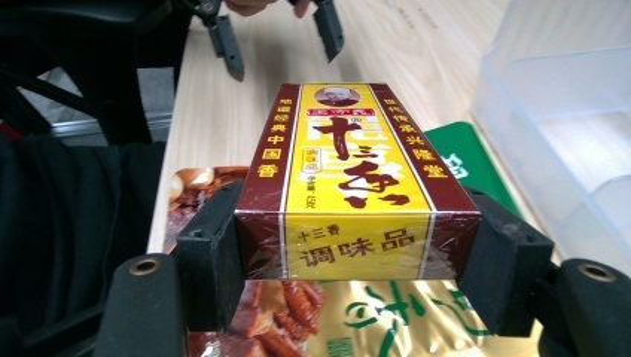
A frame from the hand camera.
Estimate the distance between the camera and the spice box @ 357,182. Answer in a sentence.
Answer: Along the camera's viewing axis, the spice box @ 357,182 is 9 centimetres out.
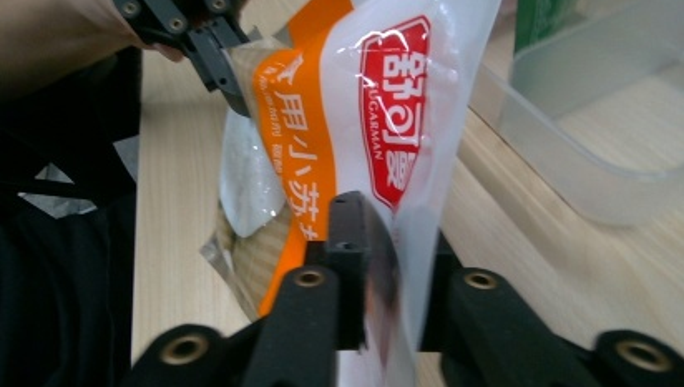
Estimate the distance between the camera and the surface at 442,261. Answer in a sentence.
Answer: Along the camera's viewing axis, the surface at 442,261 is 8 centimetres out.
